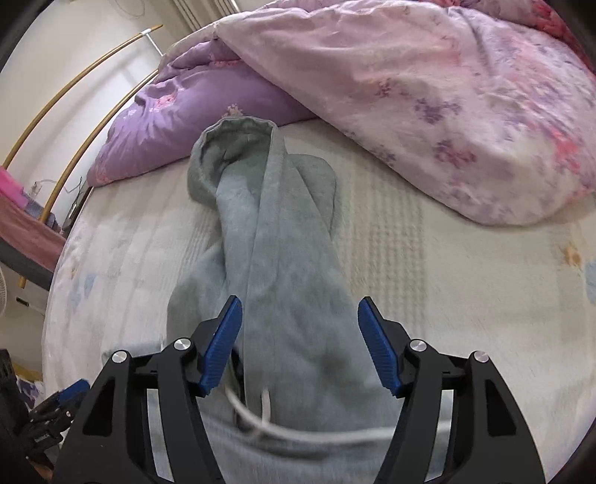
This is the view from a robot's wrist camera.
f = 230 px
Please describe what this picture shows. A black gripper with blue pads is positioned above a bed on which a grey garment lies near a purple pillow and a floral cover.
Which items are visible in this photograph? The view includes a bed with a pale sheet, a grey garment, a purple pillow, a floral cover, and black gripper fingers with blue pads.
How far do you reckon the pink-and-lilac flowered duvet at 428,93 is from the pale printed bed sheet at 466,283? 7.0 inches
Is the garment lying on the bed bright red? No, it is grey.
